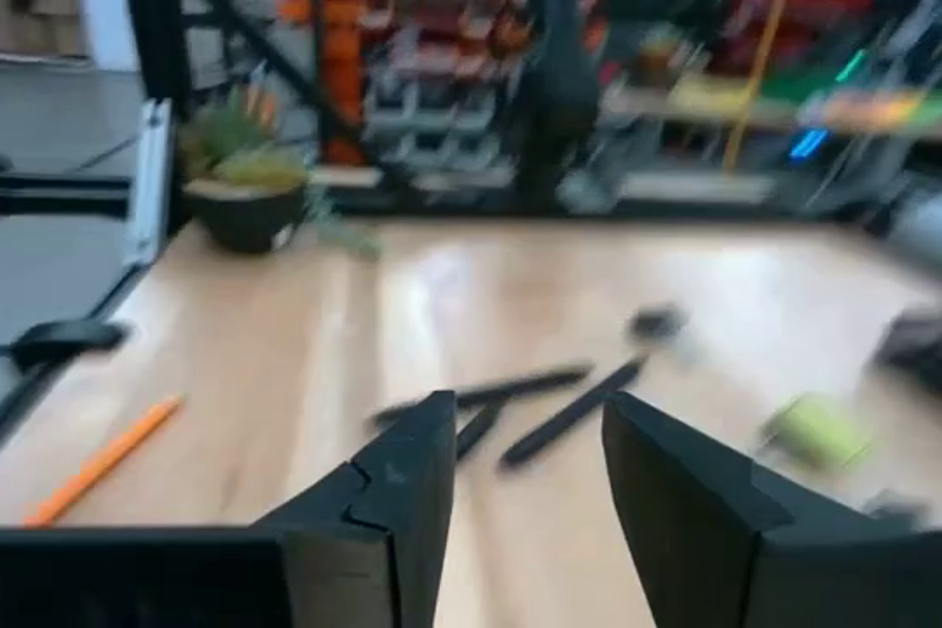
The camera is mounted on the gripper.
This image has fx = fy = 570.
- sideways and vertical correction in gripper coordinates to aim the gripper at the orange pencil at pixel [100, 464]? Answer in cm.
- Left by 18.6cm, down by 10.1cm
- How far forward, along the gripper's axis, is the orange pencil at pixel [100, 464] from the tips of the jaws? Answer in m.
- About 0.125m
